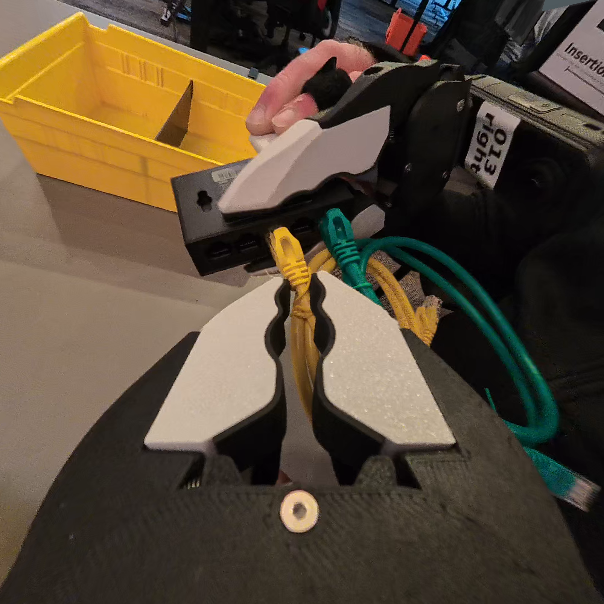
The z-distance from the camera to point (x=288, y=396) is 12.7 inches.
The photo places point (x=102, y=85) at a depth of 17.5 inches.
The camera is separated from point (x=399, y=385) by 3.0 inches.
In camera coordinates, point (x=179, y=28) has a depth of 86.0 inches.
